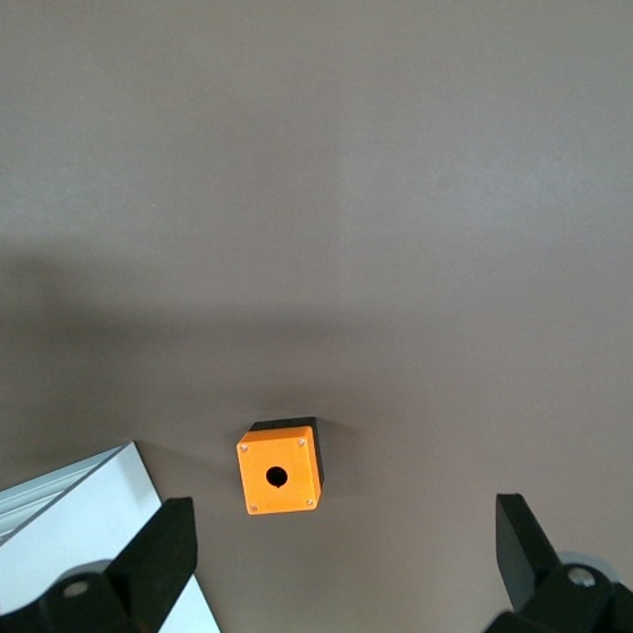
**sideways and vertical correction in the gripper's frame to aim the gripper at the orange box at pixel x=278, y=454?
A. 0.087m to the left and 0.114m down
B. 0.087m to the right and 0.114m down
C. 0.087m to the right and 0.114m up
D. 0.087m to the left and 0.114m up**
A

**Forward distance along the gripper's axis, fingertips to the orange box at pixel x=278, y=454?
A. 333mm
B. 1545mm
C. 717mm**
A

